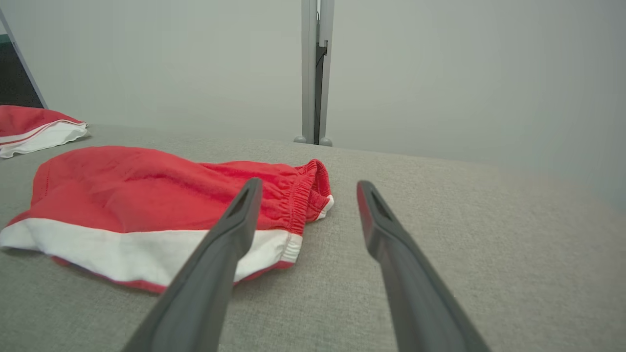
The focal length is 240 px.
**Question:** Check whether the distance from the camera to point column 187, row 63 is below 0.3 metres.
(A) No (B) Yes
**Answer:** (A) No

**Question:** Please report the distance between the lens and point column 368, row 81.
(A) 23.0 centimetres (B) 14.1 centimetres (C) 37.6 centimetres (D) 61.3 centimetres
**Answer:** (D) 61.3 centimetres

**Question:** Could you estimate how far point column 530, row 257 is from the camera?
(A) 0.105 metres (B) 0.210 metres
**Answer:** (B) 0.210 metres

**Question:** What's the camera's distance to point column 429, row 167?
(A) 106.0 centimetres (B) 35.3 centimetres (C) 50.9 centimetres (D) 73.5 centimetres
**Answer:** (B) 35.3 centimetres

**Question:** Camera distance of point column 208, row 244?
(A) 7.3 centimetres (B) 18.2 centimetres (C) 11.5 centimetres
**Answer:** (A) 7.3 centimetres

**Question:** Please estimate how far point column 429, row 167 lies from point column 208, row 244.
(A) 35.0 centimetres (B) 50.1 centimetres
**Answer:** (A) 35.0 centimetres

